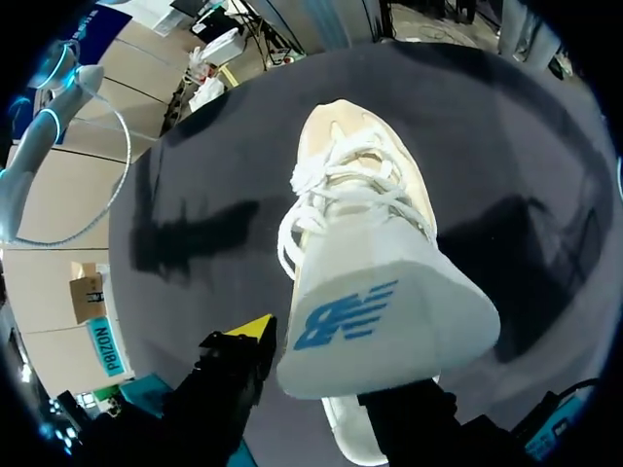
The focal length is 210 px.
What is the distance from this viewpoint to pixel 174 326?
308 mm

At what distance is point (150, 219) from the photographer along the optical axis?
0.344 metres

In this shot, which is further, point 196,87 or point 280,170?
point 196,87

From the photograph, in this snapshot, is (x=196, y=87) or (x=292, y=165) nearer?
(x=292, y=165)

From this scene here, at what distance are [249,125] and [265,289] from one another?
21.8 centimetres

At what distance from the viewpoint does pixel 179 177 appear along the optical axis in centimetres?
30.2

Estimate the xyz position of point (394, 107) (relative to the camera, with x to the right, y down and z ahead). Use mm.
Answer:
(93, -143, 177)

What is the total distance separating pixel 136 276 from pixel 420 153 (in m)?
0.613

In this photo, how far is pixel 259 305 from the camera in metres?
0.233

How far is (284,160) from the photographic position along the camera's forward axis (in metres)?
0.223

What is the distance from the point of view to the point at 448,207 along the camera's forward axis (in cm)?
16.1

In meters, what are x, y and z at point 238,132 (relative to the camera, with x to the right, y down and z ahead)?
(-0.102, -0.150, 0.252)

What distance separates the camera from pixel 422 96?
0.164 m

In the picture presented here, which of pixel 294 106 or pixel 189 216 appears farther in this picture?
pixel 189 216

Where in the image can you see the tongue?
(384, 325)

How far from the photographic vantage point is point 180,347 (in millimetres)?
305

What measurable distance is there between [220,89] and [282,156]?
5.547 feet

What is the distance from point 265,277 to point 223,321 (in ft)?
0.342
